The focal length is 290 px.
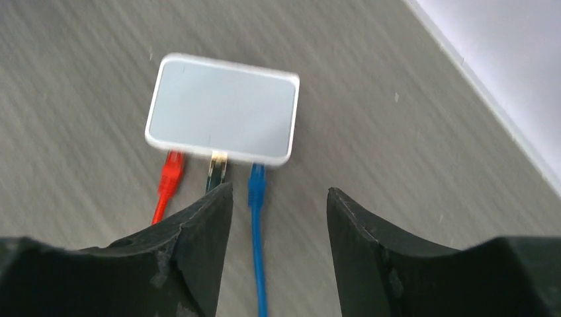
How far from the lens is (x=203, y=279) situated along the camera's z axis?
9.8 centimetres

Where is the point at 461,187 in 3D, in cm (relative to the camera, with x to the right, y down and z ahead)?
(15.3, 2.4, 24.3)

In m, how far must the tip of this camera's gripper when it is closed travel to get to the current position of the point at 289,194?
0.074

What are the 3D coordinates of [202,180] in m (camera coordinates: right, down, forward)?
(-0.060, 0.016, 0.216)

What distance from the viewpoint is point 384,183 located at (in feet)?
0.769

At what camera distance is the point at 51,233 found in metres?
0.196

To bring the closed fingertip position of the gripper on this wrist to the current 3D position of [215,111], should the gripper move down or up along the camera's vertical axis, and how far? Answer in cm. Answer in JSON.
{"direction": "up", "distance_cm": 5.1}

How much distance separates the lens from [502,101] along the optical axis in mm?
263

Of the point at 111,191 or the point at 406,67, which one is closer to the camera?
the point at 111,191

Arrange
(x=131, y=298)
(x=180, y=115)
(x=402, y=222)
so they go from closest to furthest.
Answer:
(x=131, y=298)
(x=180, y=115)
(x=402, y=222)

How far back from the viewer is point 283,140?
206mm

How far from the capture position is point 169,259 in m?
0.068

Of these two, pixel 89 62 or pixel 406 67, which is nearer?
pixel 89 62

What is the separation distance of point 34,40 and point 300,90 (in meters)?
0.208

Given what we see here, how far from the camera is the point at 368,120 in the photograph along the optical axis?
0.793 feet

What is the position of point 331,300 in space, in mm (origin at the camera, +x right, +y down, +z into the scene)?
(37, 106, 213)

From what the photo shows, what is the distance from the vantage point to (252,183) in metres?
0.206

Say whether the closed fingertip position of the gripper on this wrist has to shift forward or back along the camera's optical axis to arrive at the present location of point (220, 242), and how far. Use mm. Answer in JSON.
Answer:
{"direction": "back", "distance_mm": 26}

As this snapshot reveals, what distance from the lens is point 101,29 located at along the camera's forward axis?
22.4 cm

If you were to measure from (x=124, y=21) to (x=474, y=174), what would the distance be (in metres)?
0.320

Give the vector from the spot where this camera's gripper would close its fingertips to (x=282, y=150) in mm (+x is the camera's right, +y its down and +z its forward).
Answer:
(3, -23, 55)

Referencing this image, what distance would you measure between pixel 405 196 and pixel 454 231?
0.051 metres

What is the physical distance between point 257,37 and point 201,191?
13.6 centimetres

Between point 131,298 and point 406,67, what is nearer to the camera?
point 131,298

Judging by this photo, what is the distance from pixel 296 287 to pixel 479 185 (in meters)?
0.180

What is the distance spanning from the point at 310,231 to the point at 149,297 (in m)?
0.169

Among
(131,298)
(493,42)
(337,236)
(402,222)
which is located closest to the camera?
(131,298)
